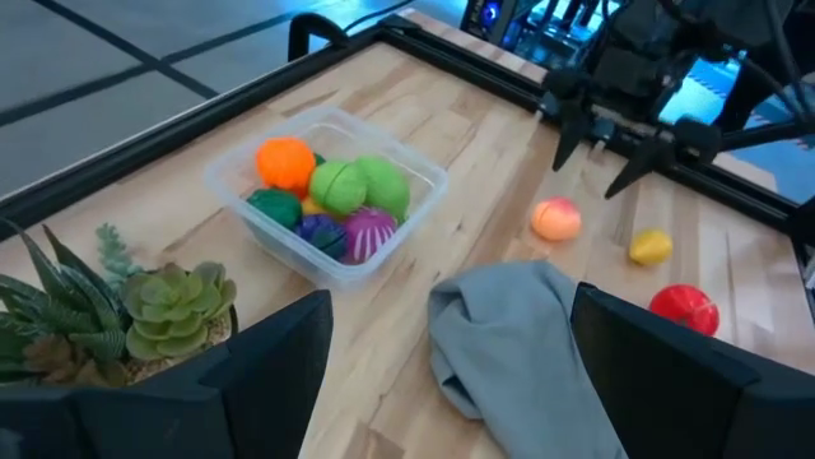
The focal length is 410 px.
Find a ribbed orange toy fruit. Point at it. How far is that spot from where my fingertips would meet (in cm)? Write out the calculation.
Where the fingertips would meet: at (449, 305), depth ≈ 11.0 cm
Ribbed orange toy fruit: at (284, 157), depth ≈ 36.5 cm
Ahead = object depth - fingertip depth = 36.5 - 11.0 = 25.5 cm
Right of the fingertips ≈ -12.2 cm
Down from the fingertips ≈ -8.6 cm
Straight-line distance = √(ahead² + right² + down²) = √(25.5² + (-12.2)² + (-8.6)²) = 29.5 cm
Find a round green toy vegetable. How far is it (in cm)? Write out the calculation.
Position in the image: (338, 189)
Edges: (311, 183), (365, 192)
Apparent size = √((365 - 311)² + (192 - 183)²) = 55 px
Physical size ≈ 4.8 cm
Depth = focal length × physical size / apparent size = 410 × 4.8 / 55 = 35.8 cm
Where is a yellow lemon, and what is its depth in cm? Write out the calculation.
Position in the image: (650, 250)
Edges: (629, 247), (671, 247)
Apparent size = 671 - 629 = 42 px
Physical size ≈ 4.6 cm
Depth = focal length × physical size / apparent size = 410 × 4.6 / 42 = 44.9 cm
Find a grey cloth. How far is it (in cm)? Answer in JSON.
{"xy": [504, 358], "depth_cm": 31.6}
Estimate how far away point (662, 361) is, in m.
0.072
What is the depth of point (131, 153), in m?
0.403
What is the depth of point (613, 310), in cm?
8.8
